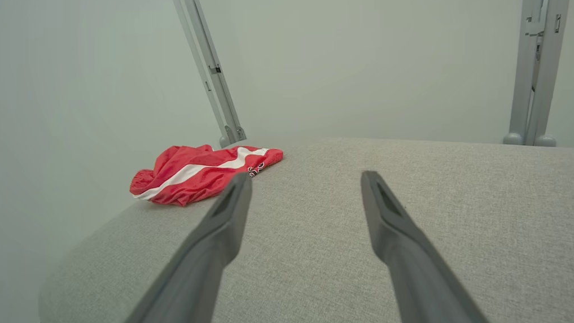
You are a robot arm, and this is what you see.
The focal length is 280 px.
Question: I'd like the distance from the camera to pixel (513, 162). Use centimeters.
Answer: 34.0 centimeters

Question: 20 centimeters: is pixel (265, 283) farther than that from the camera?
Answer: yes

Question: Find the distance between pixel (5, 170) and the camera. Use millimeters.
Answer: 621 millimeters

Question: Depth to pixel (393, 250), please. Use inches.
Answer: 3.2 inches

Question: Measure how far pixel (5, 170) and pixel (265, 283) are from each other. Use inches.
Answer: 28.0 inches

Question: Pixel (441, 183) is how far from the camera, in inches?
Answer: 13.2 inches

